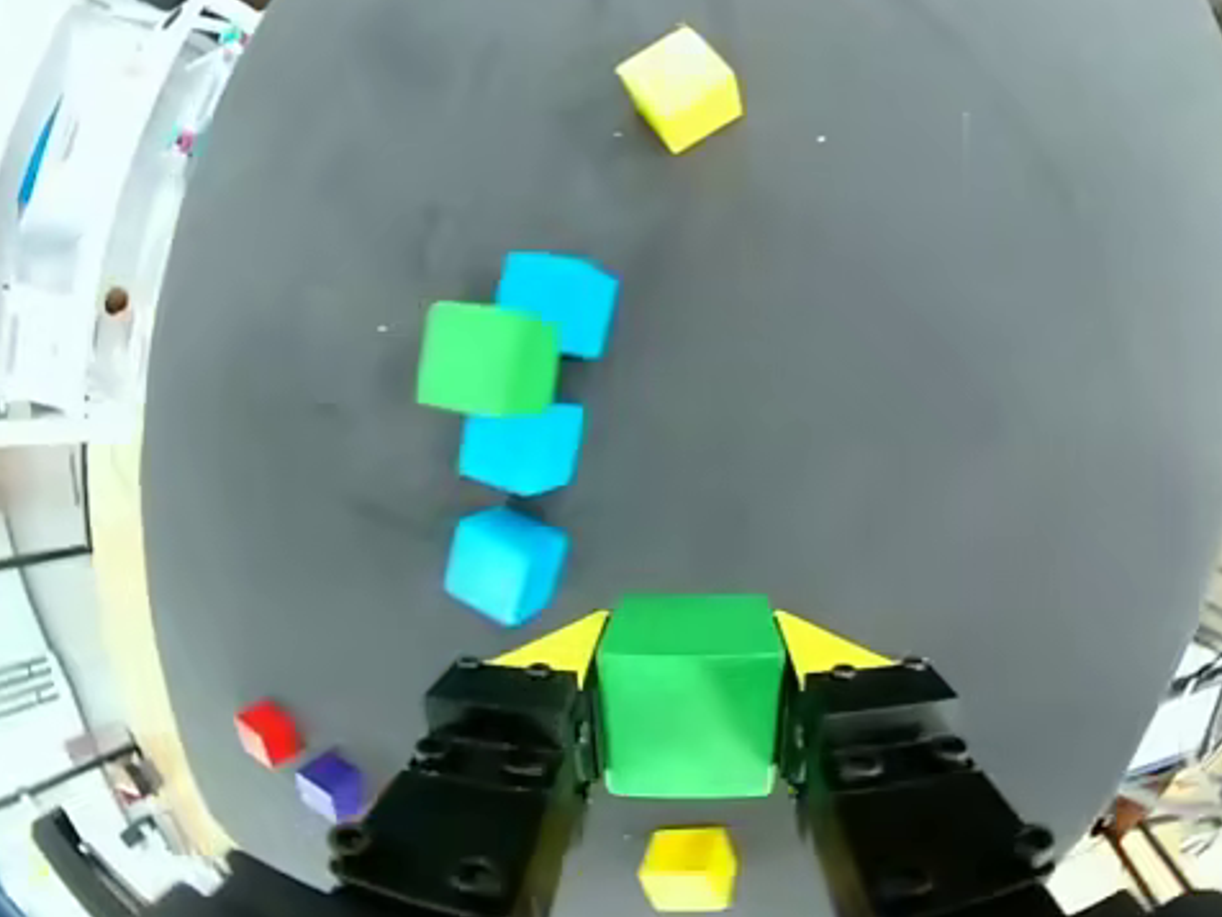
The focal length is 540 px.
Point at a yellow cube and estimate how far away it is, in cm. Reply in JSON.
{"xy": [684, 88], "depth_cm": 15.7}
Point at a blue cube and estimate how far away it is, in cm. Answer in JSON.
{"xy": [558, 288], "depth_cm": 16.4}
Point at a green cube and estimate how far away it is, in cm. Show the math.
Pixel: (486, 353)
Edge pixels: (481, 414), (496, 307)
Size in the image = √((496 − 481)² + (414 − 307)²) = 108 px
Real size ≈ 2.9 cm
Distance = focal length × real size / size in the image = 540 × 2.9 / 108 = 14.5 cm
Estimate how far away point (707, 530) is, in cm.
18.7
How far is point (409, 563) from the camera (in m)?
0.21
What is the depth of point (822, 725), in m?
0.06
